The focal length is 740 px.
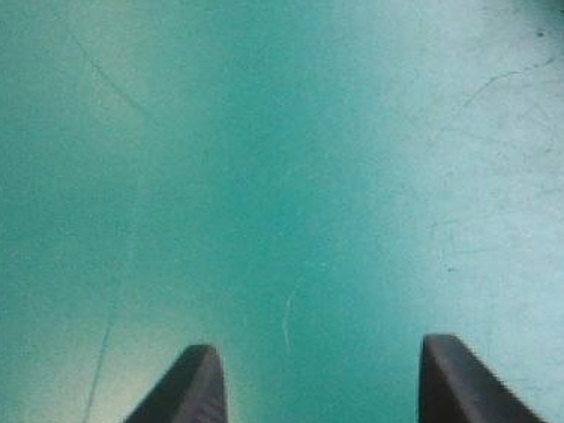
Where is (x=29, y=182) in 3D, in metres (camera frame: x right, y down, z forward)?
(-0.110, -0.013, 0.329)

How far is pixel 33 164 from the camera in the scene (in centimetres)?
33.0

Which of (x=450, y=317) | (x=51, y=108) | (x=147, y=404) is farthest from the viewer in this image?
(x=51, y=108)

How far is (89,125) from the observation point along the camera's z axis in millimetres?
330

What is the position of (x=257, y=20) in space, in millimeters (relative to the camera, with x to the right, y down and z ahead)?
(-11, -84, 326)

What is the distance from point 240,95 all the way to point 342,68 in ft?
0.148

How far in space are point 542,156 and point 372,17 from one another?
9.3 cm

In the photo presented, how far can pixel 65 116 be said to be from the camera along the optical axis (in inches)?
13.11

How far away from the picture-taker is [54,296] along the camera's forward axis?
314 mm

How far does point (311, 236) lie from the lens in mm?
298

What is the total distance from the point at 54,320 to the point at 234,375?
8.0 cm

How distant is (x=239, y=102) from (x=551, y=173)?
0.430ft

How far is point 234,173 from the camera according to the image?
31.1 cm

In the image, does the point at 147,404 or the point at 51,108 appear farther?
the point at 51,108

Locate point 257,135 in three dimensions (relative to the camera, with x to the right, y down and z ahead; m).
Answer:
(-0.010, -0.032, 0.313)

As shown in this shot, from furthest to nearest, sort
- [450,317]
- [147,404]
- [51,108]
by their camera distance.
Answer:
1. [51,108]
2. [450,317]
3. [147,404]

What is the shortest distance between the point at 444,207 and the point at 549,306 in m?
0.054

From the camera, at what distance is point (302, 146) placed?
30.8 cm

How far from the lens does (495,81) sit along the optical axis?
298 mm

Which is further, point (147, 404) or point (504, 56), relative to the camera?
point (504, 56)

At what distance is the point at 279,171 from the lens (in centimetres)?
30.7

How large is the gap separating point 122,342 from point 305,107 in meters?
0.122

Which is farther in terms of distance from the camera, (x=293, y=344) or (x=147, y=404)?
(x=293, y=344)
